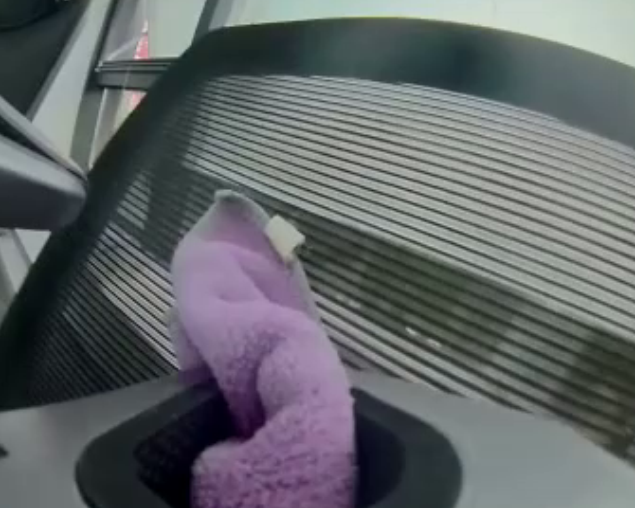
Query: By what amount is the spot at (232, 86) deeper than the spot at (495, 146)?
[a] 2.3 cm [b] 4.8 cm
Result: [b]
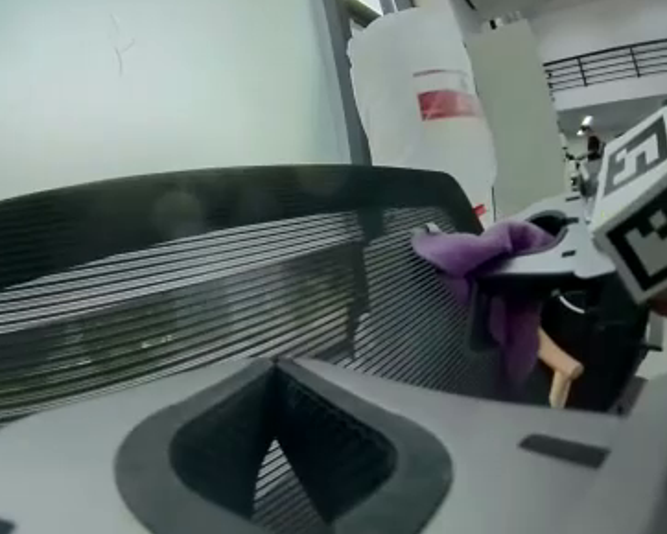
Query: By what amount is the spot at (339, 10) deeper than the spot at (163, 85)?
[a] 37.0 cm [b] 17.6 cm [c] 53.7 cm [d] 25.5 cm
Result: [a]
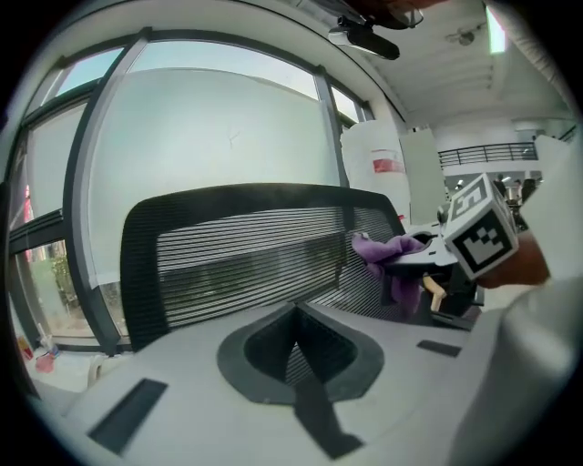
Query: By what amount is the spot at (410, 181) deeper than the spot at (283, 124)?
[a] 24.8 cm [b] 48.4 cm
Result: [b]
